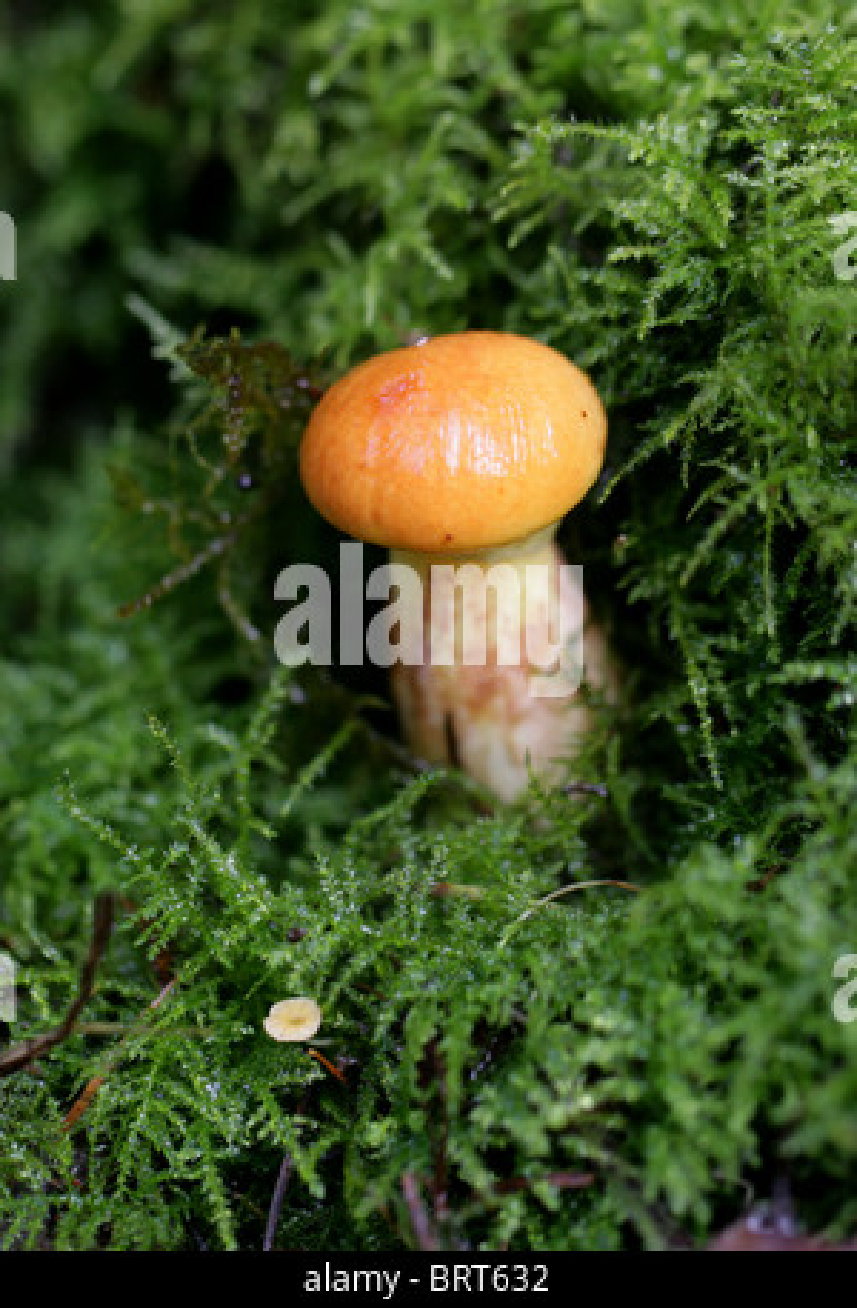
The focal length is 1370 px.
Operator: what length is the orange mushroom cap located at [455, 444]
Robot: about 2.9 cm
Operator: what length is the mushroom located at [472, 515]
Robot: about 4.5 cm
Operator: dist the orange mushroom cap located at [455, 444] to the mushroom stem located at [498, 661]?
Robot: about 3.3 cm
